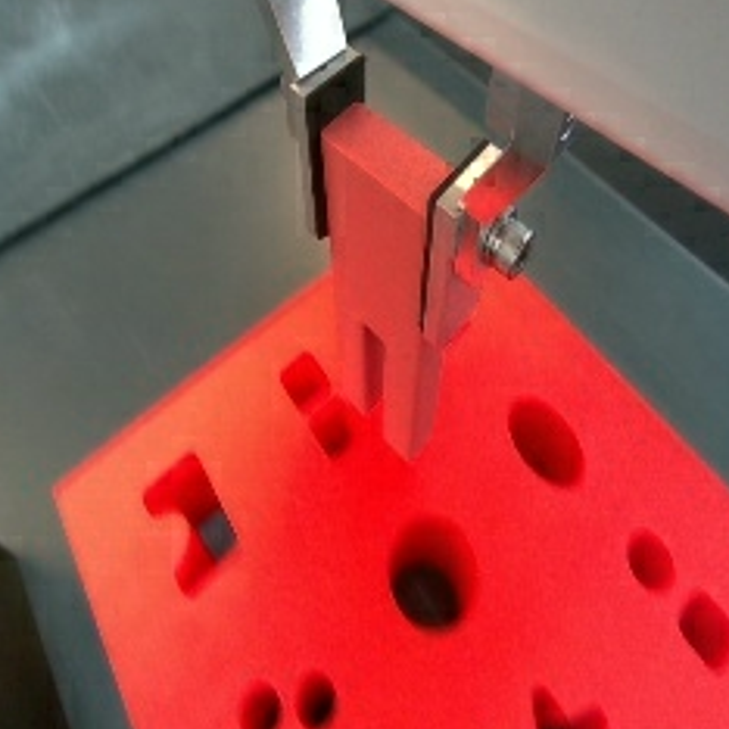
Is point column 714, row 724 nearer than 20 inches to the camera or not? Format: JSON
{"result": true}
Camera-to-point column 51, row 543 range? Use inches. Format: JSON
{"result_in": 9.8}
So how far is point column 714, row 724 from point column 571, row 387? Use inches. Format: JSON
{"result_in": 4.2}
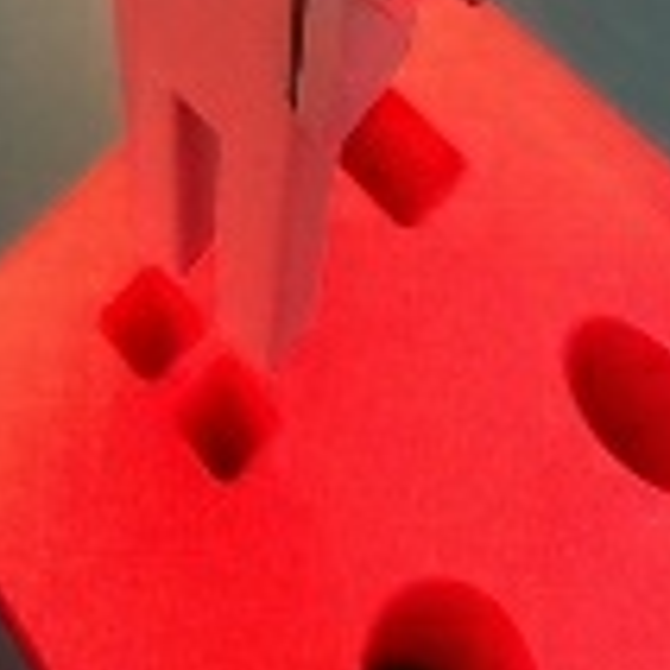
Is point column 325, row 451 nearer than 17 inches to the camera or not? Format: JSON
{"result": true}
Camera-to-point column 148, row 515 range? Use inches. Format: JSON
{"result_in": 8.3}
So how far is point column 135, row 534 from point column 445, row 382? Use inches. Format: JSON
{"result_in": 2.9}
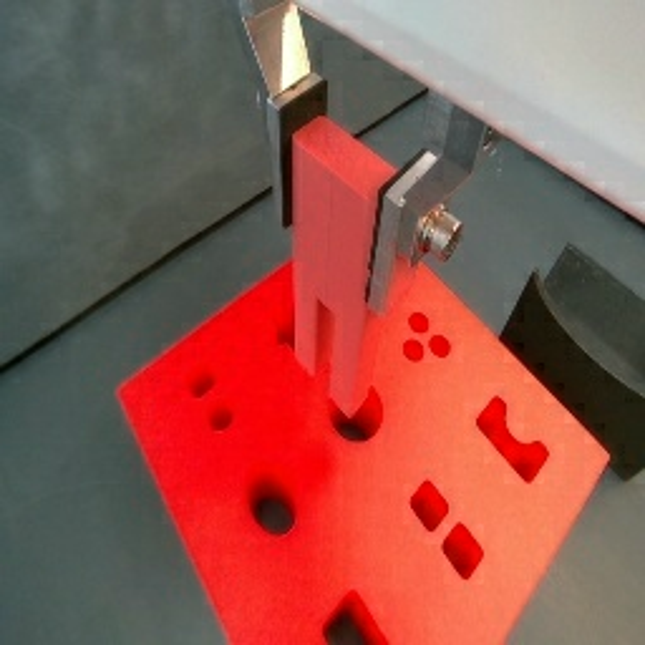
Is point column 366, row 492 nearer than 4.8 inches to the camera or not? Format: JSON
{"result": false}
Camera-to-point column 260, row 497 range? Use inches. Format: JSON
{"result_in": 10.2}
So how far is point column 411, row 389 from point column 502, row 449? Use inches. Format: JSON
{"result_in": 2.7}
